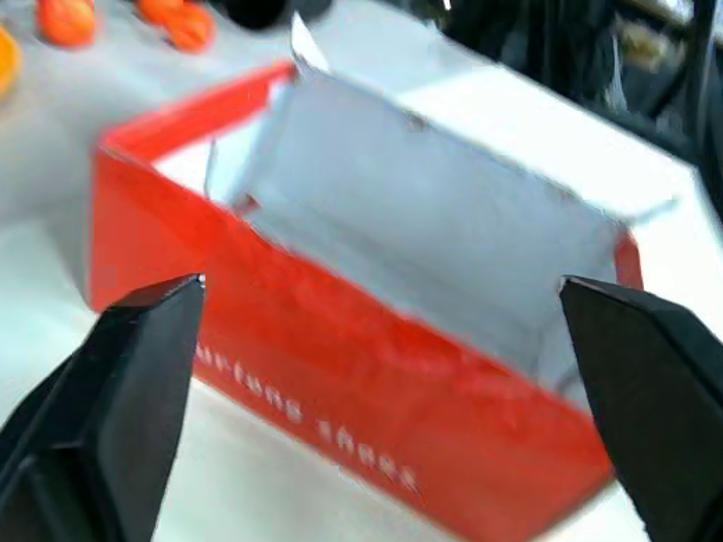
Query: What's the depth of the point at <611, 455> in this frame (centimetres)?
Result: That's 8.9 cm.
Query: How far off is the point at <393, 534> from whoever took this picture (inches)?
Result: The camera is 7.3 in from the point at <393, 534>.
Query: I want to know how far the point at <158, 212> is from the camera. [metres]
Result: Somewhere near 0.163 m.
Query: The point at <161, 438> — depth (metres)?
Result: Maybe 0.077 m.
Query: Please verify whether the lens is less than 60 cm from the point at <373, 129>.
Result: yes
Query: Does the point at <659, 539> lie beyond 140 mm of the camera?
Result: no
